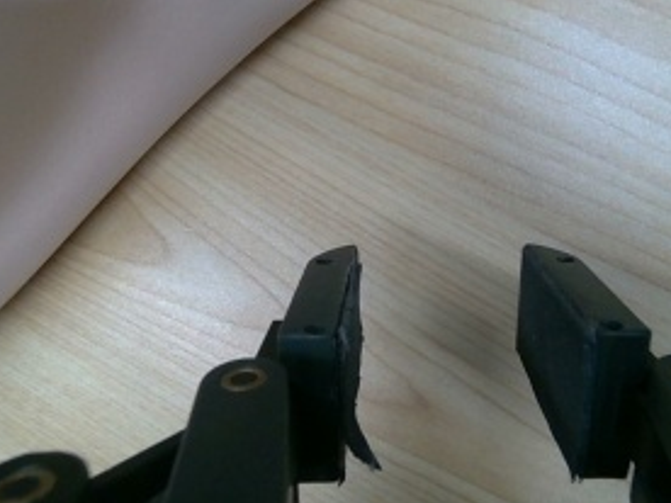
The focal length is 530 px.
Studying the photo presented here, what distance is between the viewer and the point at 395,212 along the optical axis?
13.9 centimetres

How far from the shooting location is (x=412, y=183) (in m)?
0.14

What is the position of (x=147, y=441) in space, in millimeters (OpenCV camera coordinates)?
(-51, 52, 150)

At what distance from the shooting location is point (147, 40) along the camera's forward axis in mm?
123

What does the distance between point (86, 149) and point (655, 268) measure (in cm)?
14.3

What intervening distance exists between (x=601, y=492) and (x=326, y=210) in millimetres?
101

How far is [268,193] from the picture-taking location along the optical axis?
147 mm

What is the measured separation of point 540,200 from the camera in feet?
0.43

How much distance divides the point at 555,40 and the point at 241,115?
0.284 ft

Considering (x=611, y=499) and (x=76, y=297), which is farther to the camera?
(x=76, y=297)

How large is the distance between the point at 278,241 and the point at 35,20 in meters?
0.07

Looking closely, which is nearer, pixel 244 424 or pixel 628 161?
pixel 244 424

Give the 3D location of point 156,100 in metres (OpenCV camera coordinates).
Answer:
(-0.044, -0.037, 0.136)

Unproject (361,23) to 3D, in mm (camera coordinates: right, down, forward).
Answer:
(7, -62, 143)

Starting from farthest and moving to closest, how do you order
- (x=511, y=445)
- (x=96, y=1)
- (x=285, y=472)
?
(x=511, y=445) → (x=96, y=1) → (x=285, y=472)

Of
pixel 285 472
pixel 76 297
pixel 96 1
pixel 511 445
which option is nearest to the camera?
pixel 285 472

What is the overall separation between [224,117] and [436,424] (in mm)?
100

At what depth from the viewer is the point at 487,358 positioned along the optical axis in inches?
5.23

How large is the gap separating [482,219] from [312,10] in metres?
0.07

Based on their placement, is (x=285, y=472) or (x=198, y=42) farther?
(x=198, y=42)

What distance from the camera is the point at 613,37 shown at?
0.13 meters

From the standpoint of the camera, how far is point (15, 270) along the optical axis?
0.14 meters

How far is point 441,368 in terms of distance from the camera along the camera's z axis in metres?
0.14
